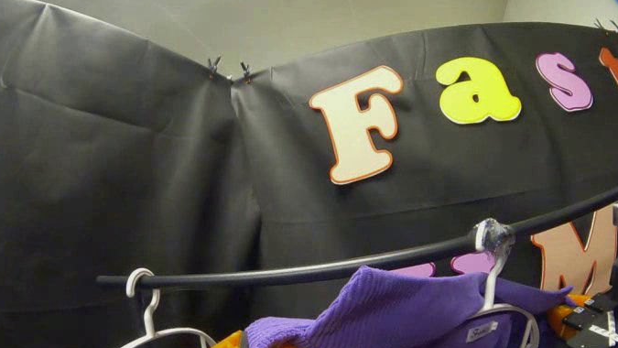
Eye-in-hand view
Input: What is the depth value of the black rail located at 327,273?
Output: 22.8 cm
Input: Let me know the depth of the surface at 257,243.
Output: 70.8 cm
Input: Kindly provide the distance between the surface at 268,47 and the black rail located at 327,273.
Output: 167.0 cm
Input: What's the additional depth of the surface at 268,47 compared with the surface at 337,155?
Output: 84.5 cm
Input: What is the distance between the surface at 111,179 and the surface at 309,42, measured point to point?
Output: 151.0 cm
